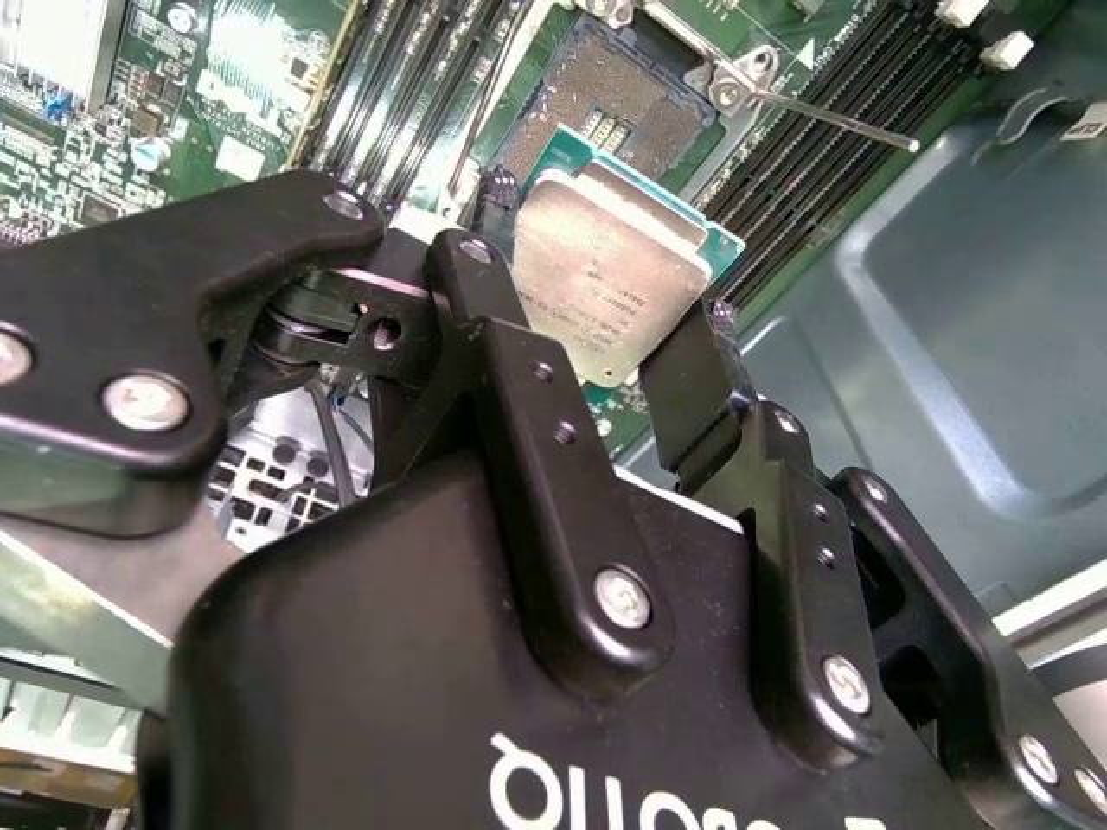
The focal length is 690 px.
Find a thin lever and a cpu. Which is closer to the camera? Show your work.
Thin lever: pixel (831, 118), depth ≈ 17.0 cm
Cpu: pixel (606, 286), depth ≈ 14.8 cm
Compare the depths: 14.8 < 17.0
Closer: cpu
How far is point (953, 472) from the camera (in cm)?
16.7
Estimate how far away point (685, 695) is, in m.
0.072
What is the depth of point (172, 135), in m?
0.217
